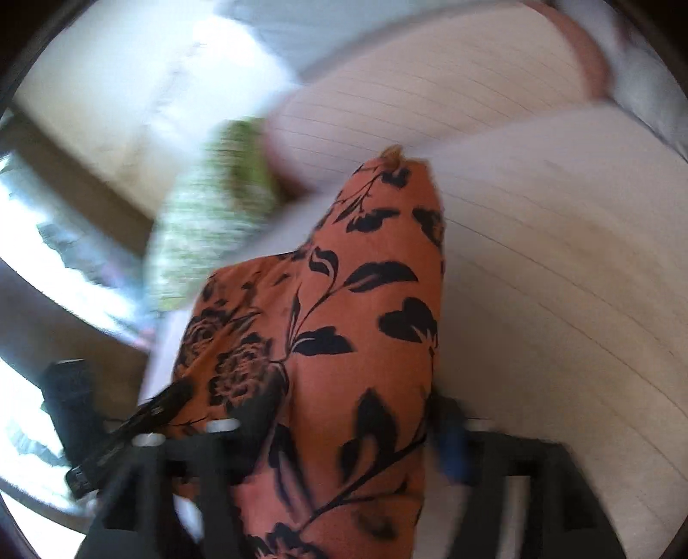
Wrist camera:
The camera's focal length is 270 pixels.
The bed at <559, 279> farther than the point at <278, 402> by? (Unit: millimeters) Roughly is fine.
78

Find the distance between the point at <309, 500> and the camera. (Unit: millimeters) Roughly is fine.
72

Need depth of the point at <376, 296> from the camera. (Unit: millimeters) Roughly is fine.
103

In this picture, how far from the camera is the point at <379, 84>? (Unit: millimeters) Roughly is fine.
350

